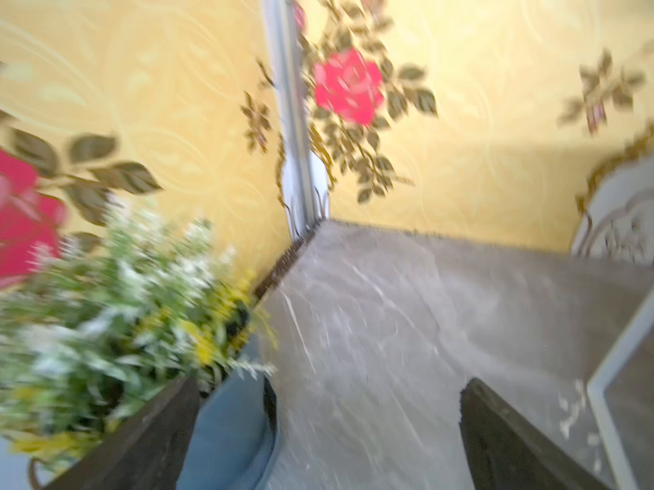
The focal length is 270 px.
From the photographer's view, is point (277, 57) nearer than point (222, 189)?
No

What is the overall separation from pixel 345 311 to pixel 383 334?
58mm

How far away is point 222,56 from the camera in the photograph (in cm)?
35.7

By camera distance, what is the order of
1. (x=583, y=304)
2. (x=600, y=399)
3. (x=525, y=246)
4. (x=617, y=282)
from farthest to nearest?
(x=525, y=246), (x=617, y=282), (x=583, y=304), (x=600, y=399)

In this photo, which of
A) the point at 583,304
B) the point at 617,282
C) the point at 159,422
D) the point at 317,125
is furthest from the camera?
the point at 317,125

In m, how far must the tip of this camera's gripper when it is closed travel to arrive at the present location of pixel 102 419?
0.14

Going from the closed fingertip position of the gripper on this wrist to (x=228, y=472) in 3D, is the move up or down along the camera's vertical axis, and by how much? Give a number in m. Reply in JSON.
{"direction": "down", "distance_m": 0.115}

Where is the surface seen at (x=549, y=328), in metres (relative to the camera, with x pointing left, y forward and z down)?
(-0.257, 0.325, 0.090)

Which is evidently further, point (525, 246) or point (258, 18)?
point (525, 246)

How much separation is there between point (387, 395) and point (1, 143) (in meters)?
0.38

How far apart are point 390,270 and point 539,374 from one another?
0.21 metres

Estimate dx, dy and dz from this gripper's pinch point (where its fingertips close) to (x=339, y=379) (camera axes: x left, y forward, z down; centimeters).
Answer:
(-1.5, 20.3, 8.7)

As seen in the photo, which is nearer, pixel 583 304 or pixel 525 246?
pixel 583 304

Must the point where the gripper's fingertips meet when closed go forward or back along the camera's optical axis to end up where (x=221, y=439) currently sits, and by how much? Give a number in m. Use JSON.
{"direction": "forward", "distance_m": 0.089}

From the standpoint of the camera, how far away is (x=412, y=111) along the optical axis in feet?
1.46

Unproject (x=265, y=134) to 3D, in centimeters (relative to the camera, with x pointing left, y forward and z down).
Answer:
(10.4, 45.5, -17.5)

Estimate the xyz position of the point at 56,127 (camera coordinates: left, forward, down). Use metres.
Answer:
(0.225, 0.219, -0.092)

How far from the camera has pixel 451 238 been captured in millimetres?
486

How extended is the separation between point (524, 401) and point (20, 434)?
366mm

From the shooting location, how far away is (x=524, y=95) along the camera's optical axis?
383 millimetres

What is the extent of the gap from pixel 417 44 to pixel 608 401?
450mm

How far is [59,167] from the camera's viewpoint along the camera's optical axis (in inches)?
8.87

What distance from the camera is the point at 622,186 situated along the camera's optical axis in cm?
39.4

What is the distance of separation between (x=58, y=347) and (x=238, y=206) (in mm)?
297

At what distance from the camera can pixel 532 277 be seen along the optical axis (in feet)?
1.28

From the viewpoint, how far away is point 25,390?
133mm

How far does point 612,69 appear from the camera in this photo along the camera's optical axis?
0.34 metres
